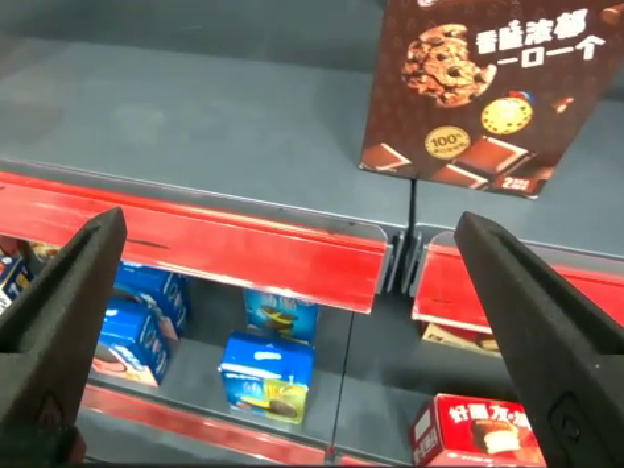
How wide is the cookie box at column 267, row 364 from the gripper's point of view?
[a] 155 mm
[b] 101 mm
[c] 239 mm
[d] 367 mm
[b] 101 mm
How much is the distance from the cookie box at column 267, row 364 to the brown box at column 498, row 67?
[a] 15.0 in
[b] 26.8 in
[a] 15.0 in
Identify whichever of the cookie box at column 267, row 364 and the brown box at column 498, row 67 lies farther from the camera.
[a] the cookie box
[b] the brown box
[a] the cookie box
